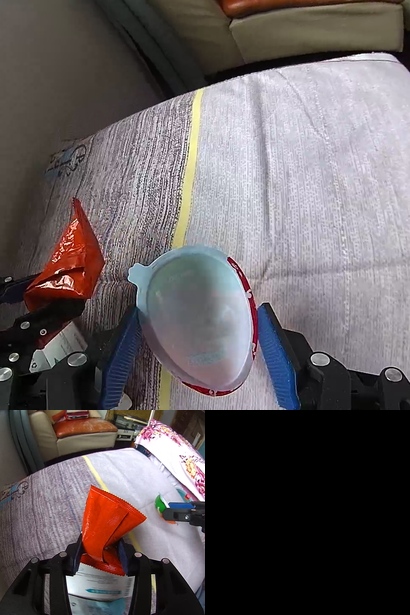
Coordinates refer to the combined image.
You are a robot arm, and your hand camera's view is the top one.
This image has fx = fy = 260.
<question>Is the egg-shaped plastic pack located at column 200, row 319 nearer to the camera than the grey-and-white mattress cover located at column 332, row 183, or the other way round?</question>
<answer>the egg-shaped plastic pack</answer>
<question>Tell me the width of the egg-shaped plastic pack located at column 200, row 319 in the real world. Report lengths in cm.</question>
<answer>5.3 cm</answer>
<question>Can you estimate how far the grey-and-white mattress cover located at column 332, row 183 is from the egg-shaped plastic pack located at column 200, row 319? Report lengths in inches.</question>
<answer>5.4 in</answer>
